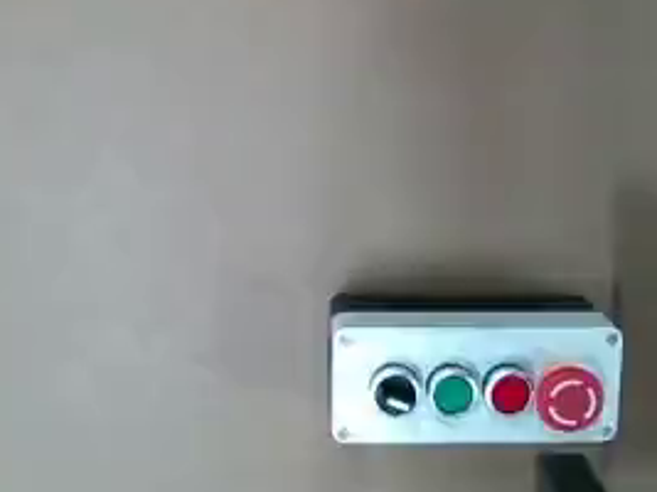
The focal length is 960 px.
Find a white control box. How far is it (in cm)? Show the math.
Location: (419, 377)
Endpoints: (330, 376), (618, 376)
Size in the image = 618 - 330 = 288 px
True size ~ 16.9 cm
Depth = focal length * true size / size in the image = 960 * 16.9 / 288 = 56.3 cm
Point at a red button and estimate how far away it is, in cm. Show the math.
Location: (572, 392)
Endpoints: (540, 399), (604, 399)
Size in the image = 604 - 540 = 64 px
True size ~ 3.7 cm
Depth = focal length * true size / size in the image = 960 * 3.7 / 64 = 55.5 cm
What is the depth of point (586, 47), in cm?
59.9
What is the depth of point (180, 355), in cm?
62.7
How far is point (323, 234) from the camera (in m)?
0.616
